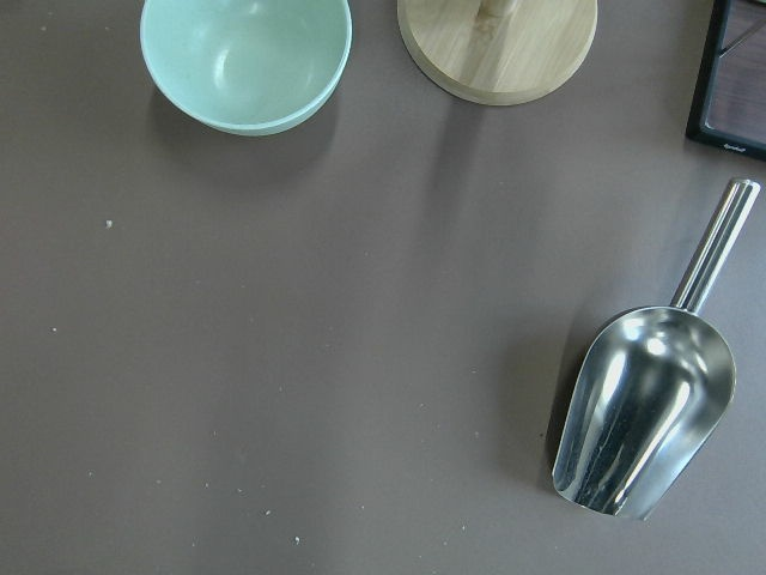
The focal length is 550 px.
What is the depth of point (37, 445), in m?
0.38
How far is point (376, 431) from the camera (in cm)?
38.3
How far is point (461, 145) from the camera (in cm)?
40.6
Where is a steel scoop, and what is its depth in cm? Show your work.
Pixel: (640, 407)
Edge pixels: (620, 315), (734, 385)
Span in the image = √((734 - 620)² + (385 - 315)²) = 134 px
Real span ≈ 8.3 cm
Depth = focal length · real span / span in the image = 550 · 8.3 / 134 = 34.1 cm
